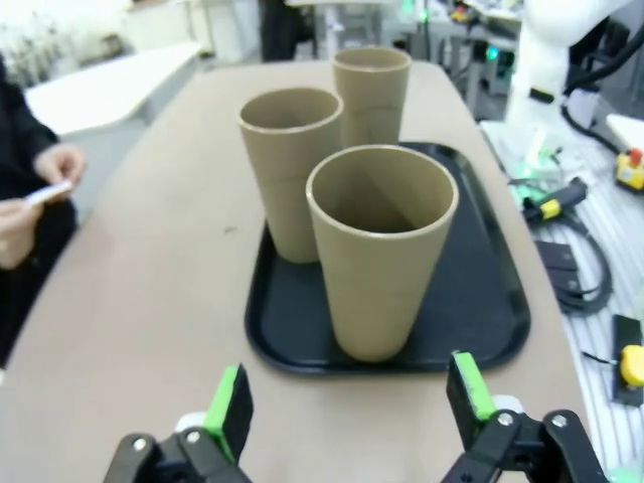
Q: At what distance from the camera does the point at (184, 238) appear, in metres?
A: 0.416 m.
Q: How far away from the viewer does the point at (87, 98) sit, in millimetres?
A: 882 mm.
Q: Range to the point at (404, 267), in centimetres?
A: 19.6 cm.
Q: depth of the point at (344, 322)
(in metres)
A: 0.263 m.
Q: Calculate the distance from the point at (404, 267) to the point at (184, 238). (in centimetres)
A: 30.3 cm.
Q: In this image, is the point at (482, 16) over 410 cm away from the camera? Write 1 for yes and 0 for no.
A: 0
